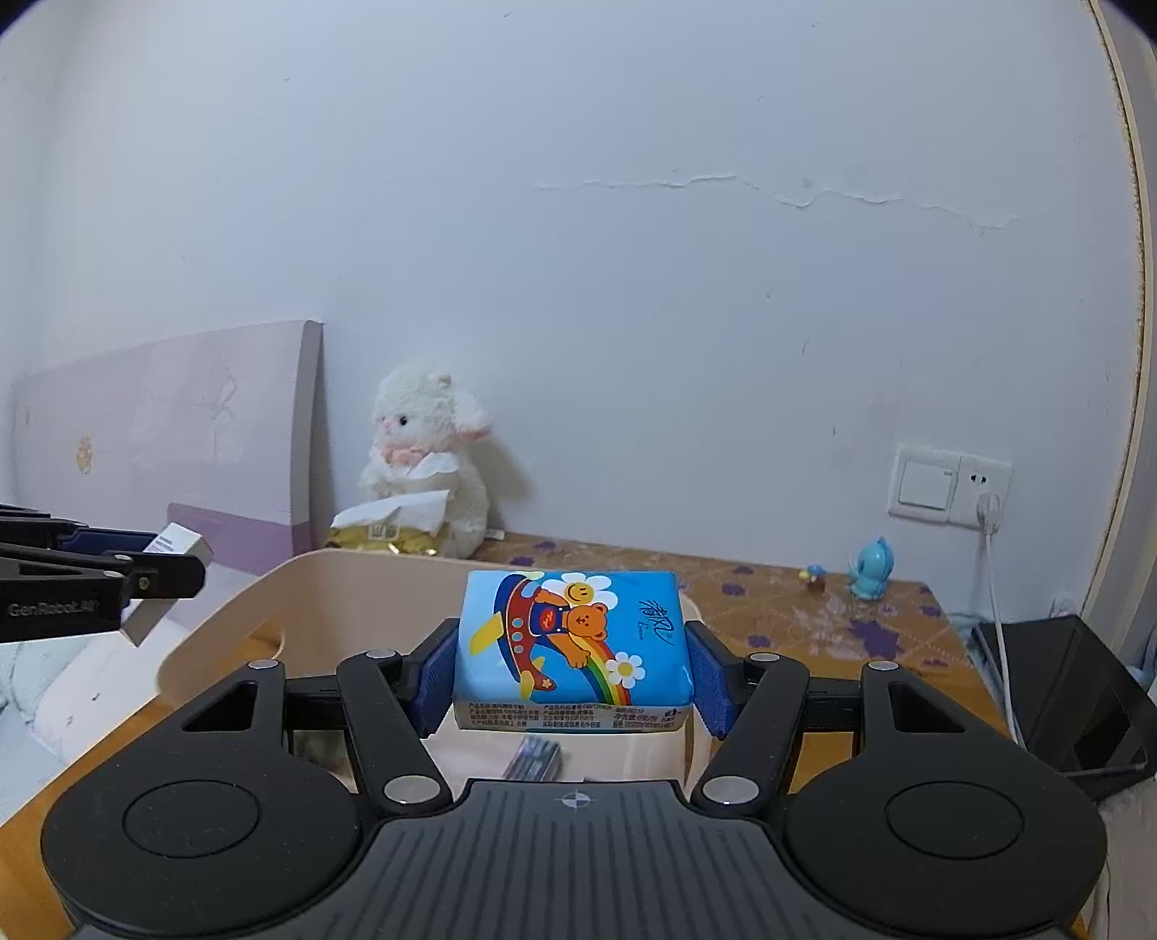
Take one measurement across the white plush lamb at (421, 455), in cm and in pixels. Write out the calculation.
Physical size ≈ 12.8 cm
Edges: (371, 446), (475, 466)
Size in the image = √((475 - 371)² + (466 - 446)²) = 106 px
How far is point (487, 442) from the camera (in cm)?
68.9
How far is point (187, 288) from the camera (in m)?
0.737
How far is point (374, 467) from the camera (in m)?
0.605
